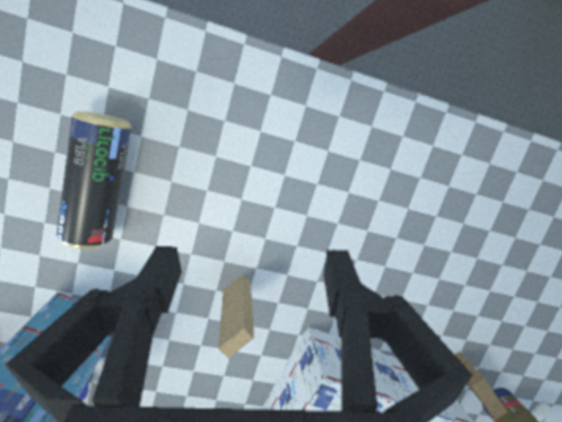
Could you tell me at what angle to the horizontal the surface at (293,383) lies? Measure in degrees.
90
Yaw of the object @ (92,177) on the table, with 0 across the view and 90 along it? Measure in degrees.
75
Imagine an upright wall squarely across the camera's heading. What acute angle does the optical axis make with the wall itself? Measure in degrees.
19
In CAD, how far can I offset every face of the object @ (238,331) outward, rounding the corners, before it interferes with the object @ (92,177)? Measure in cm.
14.3
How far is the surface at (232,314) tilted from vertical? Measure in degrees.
0
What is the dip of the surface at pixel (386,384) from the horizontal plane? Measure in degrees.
90
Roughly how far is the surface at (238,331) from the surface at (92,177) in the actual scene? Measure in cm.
20.4
